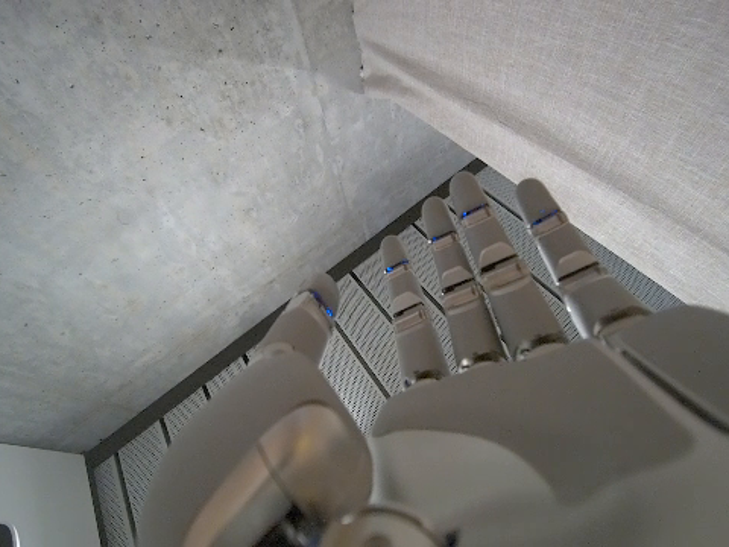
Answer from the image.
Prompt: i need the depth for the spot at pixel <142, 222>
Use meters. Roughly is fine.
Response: Roughly 1.02 m.

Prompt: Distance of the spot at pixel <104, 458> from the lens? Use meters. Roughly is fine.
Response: 1.45 m or so.

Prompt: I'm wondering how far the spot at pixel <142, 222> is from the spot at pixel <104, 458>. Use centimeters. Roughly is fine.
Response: Around 107 cm, point to point.

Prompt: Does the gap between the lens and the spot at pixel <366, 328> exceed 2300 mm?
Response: No

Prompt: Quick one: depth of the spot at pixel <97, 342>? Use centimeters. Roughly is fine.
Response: About 118 cm from the camera.

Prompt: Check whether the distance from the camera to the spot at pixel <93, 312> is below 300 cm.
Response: Yes

